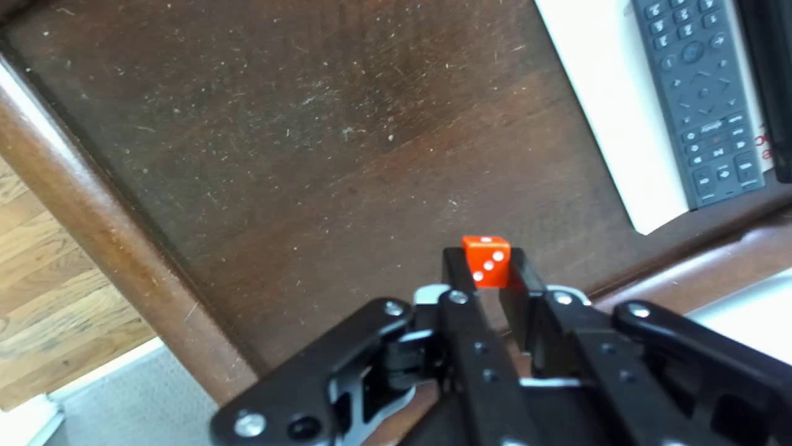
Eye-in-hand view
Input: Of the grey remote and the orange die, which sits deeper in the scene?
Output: grey remote
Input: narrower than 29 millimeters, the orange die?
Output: Yes
